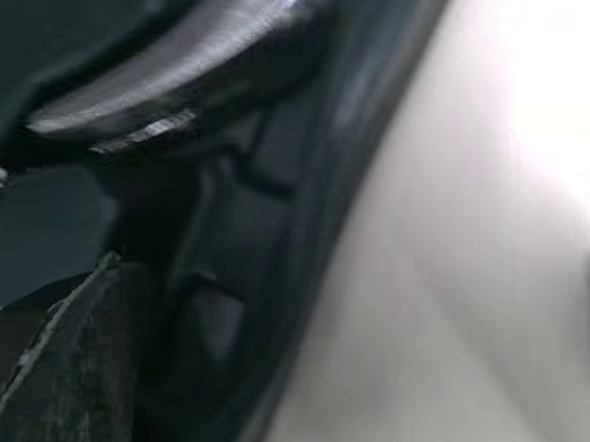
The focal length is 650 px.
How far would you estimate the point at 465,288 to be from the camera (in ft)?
0.34

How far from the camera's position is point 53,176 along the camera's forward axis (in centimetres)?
10.0

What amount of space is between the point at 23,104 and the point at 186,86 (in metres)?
0.03

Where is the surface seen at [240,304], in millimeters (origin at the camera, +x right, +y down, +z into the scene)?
(-9, 13, 102)

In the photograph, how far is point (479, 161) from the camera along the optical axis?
0.10 metres

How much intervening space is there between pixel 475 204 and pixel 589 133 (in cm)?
2.1

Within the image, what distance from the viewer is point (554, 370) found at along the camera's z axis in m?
0.10

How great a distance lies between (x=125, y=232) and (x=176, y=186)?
0.035 ft

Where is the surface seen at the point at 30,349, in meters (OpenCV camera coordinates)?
(-0.027, 0.013, 0.065)

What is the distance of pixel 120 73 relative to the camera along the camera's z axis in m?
0.10

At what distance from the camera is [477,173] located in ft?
0.35

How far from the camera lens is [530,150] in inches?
4.09

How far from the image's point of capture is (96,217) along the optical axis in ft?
0.33

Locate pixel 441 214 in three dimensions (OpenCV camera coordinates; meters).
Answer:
(0.024, -0.001, 0.106)

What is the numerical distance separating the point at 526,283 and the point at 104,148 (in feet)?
0.23

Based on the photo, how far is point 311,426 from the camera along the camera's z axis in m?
0.11

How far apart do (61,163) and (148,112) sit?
0.02 m
